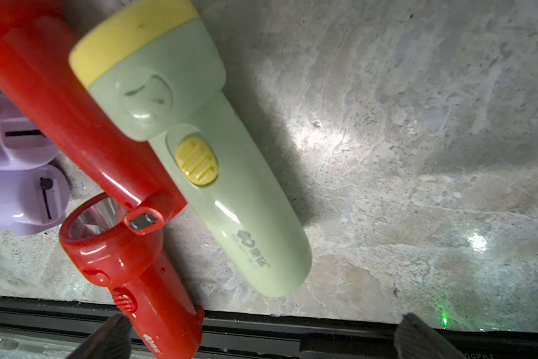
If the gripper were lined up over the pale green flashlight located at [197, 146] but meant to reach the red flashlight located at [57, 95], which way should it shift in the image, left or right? Left
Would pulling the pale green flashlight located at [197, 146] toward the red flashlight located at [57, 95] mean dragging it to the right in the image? No
